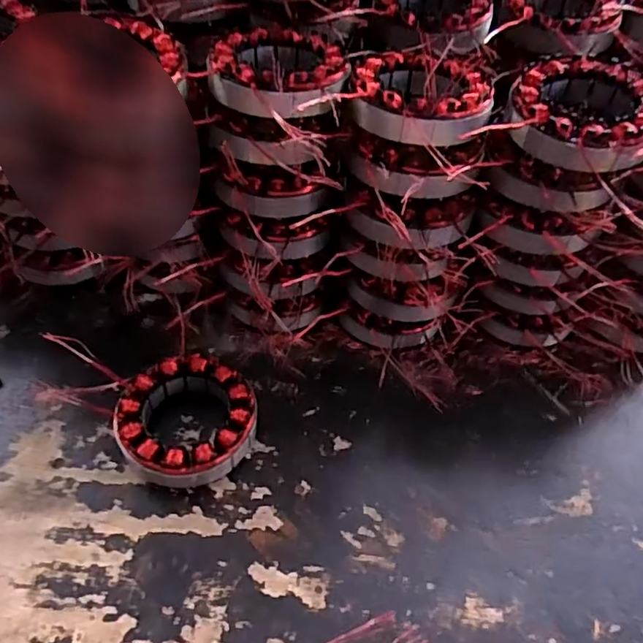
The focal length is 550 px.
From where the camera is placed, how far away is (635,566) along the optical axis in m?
0.336

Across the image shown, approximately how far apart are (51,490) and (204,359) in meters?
0.123

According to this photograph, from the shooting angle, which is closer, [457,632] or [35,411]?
[457,632]

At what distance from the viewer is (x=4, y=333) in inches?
16.55

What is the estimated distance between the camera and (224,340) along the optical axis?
0.430m

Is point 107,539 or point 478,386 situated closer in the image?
point 107,539

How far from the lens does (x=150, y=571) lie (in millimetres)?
315

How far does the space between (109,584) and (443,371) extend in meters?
0.263

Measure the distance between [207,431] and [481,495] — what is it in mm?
188

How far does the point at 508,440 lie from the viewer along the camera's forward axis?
391mm

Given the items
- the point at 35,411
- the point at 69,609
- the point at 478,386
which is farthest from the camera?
the point at 478,386

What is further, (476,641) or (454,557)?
(454,557)

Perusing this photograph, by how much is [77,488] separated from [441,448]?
23.9 centimetres

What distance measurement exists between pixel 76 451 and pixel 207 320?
0.431 ft

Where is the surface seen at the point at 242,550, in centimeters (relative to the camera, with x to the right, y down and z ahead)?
(-4.6, 13.5, 32.6)

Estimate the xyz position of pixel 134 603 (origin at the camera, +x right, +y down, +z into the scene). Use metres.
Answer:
(-0.103, 0.155, 0.303)

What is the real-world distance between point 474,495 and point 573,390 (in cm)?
12.1

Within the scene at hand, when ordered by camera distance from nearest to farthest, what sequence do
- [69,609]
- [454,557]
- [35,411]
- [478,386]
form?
[69,609] → [454,557] → [35,411] → [478,386]

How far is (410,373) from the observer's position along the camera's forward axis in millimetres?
420

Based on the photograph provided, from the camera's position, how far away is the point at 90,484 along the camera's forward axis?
347mm

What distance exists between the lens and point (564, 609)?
12.55 inches

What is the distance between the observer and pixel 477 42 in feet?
1.276

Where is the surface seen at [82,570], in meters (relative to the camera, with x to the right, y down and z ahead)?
(-0.135, 0.141, 0.313)
